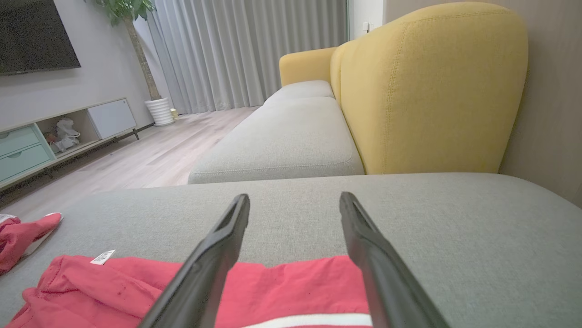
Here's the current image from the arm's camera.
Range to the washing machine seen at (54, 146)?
This photo doesn't show any washing machine.
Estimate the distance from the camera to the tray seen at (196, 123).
I don't see any tray in this image.
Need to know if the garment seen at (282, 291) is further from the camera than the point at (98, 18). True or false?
False
